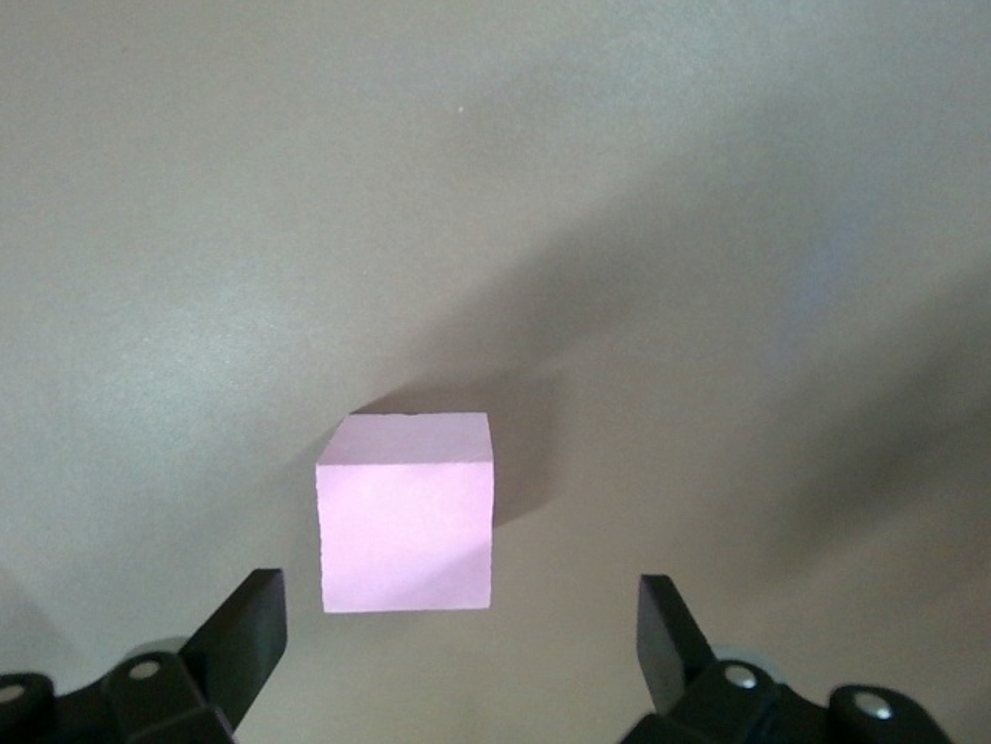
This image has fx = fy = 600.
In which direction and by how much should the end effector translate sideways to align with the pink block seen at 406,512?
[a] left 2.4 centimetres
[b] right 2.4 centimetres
a
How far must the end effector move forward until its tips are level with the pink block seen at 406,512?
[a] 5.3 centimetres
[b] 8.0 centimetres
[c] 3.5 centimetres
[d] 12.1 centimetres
a
